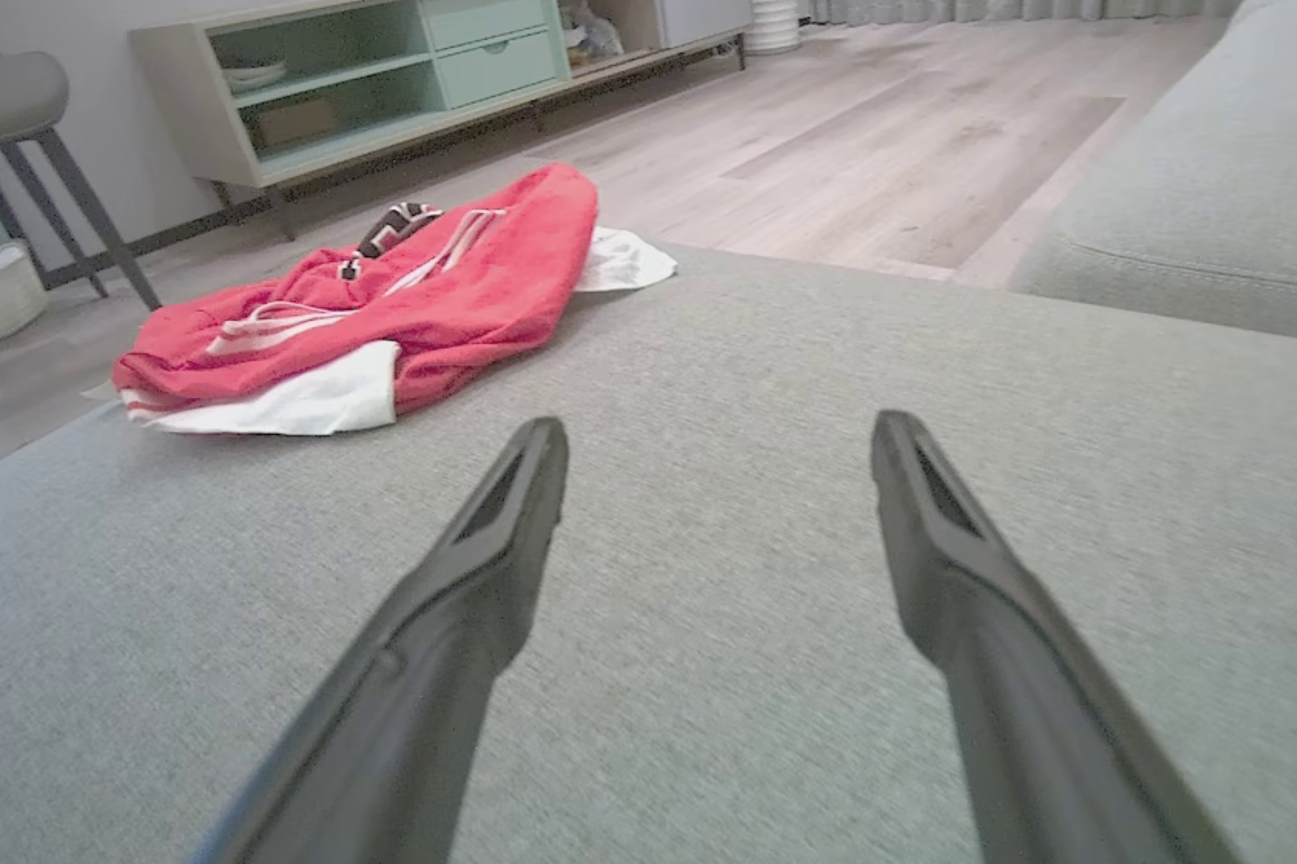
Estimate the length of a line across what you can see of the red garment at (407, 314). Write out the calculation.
True size ≈ 21.5 cm
Opposite edges: (152, 408), (589, 247)
Apparent size = √((589 − 152)² + (408 − 247)²) = 466 px
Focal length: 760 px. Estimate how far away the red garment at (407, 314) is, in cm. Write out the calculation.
Depth = focal length × true size ÷ apparent size = 760 × 21.5 ÷ 466 = 35.1 cm
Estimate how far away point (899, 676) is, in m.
0.19
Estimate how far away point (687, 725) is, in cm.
19.2
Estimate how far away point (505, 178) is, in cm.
210.0
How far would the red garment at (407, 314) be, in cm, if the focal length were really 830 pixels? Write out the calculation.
Depth = focal length × true size ÷ apparent size = 830 × 21.5 ÷ 466 = 38.3 cm
